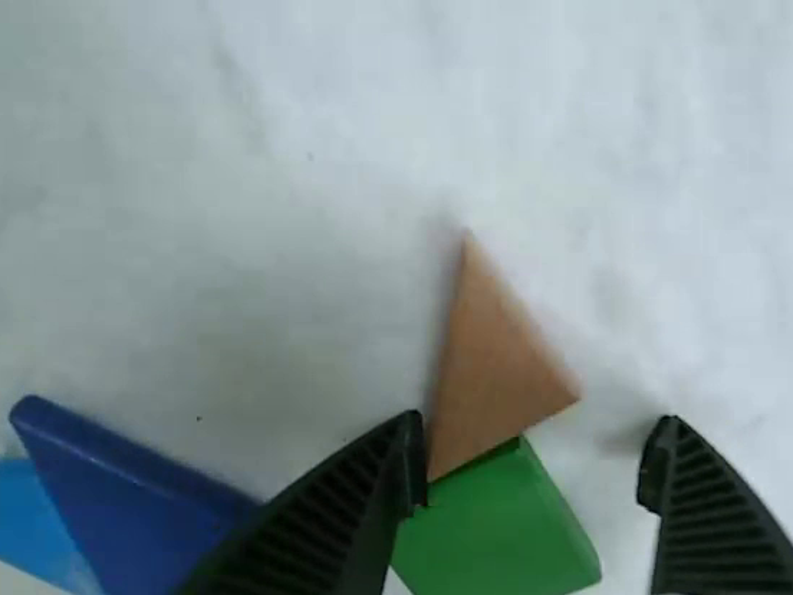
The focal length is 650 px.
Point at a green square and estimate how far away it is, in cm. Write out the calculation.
Position in the image: (494, 535)
Edge pixels: (410, 589), (568, 503)
Apparent span = sqrt((568 - 410)^2 + (589 - 503)^2) = 180 px
Real span: about 3.6 cm
Distance = focal length * real span / apparent span = 650 * 3.6 / 180 = 13.0 cm
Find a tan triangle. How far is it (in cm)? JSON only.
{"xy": [489, 360], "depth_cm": 11.2}
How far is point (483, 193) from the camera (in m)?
0.102
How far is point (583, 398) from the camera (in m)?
0.118
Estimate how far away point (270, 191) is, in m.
0.104
